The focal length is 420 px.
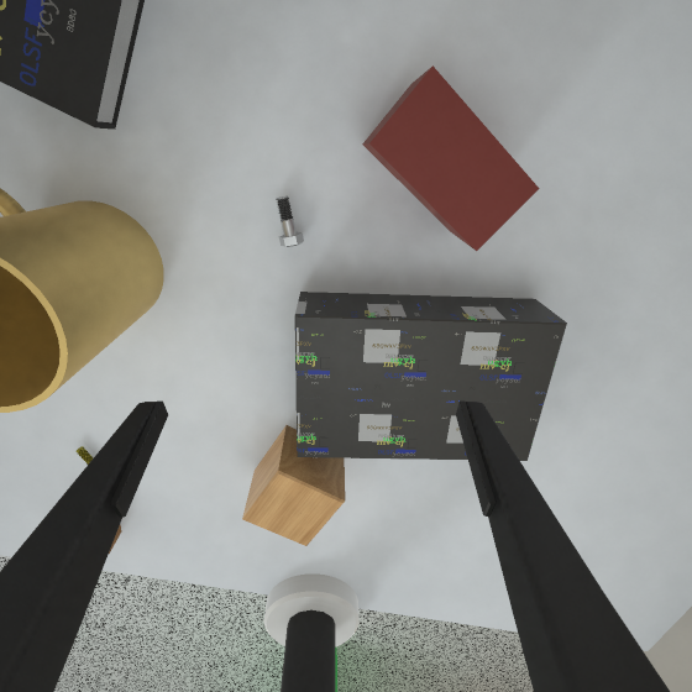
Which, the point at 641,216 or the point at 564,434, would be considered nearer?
the point at 641,216

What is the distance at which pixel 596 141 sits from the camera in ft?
0.776

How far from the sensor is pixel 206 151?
235 millimetres

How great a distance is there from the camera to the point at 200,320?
0.913ft

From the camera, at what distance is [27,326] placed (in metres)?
0.233

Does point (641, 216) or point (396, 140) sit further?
point (641, 216)

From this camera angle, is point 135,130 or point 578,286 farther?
point 578,286

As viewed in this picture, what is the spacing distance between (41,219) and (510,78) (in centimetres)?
24.6

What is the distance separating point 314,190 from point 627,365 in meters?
0.251

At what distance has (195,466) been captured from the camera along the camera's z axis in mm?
332

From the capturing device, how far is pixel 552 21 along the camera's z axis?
0.212 meters

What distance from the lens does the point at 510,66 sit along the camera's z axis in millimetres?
220

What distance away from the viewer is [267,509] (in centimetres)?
28.3

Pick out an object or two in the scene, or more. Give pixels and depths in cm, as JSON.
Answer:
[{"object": "mug", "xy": [77, 287], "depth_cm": 17.9}, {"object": "block", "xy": [450, 161], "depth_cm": 18.9}, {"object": "bolt", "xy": [288, 224], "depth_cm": 24.3}, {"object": "box", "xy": [418, 372], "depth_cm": 24.9}]

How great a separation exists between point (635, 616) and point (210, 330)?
1.663 feet

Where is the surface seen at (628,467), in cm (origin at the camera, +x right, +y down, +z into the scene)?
(23.2, 10.0, 34.2)

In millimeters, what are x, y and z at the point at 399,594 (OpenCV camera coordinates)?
(52, 243, 406)

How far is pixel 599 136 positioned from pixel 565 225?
0.050m
